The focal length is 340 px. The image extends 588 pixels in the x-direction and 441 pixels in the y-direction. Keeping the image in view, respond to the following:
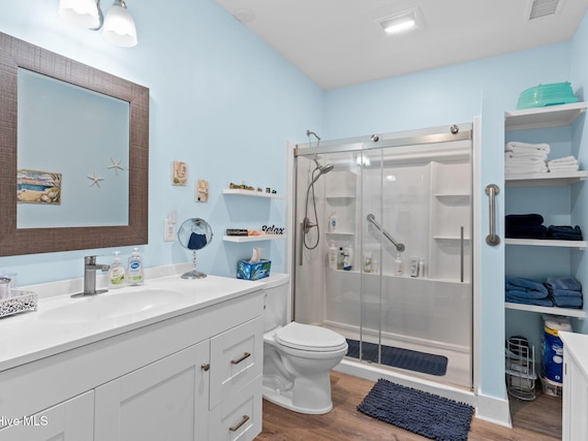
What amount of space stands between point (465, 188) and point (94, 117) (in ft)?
7.61

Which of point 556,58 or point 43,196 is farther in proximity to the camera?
point 556,58

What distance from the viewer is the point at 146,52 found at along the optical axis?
172 cm

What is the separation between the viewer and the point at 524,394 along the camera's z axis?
237 centimetres

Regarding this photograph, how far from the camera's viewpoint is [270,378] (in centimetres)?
231

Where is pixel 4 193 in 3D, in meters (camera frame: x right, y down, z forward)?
(-1.05, -0.10, 1.21)

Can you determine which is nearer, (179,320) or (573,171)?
(179,320)

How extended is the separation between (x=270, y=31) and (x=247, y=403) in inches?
95.6

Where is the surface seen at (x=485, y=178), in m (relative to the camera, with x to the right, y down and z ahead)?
(1.18, -0.26, 2.16)

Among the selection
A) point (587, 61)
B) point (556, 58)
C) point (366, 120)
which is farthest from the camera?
point (366, 120)

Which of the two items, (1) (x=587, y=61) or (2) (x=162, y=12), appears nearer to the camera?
(2) (x=162, y=12)

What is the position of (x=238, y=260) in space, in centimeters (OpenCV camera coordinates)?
(-39, 28, 237)

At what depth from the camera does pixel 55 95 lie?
4.48 feet

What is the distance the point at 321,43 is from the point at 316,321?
2.31 m

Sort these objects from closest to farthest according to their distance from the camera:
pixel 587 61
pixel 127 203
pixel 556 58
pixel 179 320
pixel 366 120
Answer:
pixel 179 320, pixel 127 203, pixel 587 61, pixel 556 58, pixel 366 120

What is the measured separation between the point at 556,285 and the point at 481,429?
41.1 inches

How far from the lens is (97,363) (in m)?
0.97

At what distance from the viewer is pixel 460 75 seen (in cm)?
299

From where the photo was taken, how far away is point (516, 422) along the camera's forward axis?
2067 millimetres

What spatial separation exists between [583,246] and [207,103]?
2.47 meters

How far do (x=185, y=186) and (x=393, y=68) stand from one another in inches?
87.4

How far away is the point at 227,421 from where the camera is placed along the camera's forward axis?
1516mm

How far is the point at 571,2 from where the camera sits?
84.7 inches
